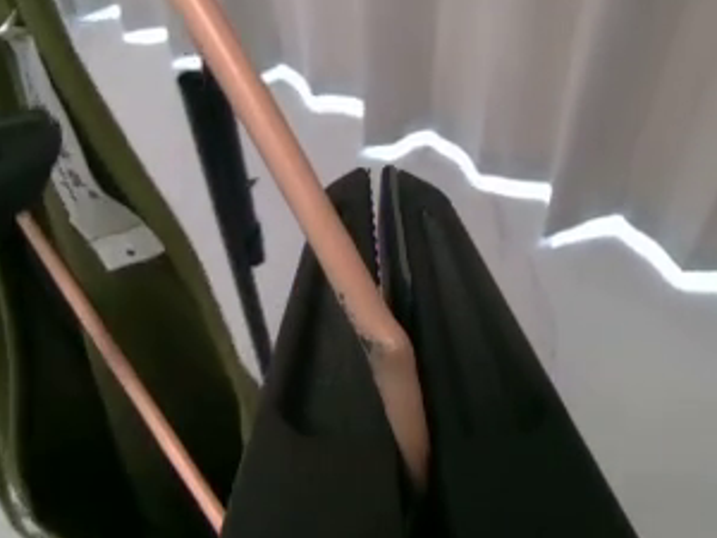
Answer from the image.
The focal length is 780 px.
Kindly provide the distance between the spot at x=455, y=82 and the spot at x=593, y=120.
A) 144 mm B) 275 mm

B

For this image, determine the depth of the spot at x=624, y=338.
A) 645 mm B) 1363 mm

B

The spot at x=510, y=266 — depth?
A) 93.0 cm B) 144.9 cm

B

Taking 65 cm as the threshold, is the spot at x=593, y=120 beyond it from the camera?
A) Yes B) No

A

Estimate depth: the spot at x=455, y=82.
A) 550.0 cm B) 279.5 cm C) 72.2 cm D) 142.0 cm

D

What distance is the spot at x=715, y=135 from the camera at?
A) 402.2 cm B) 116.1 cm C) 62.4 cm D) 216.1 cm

B

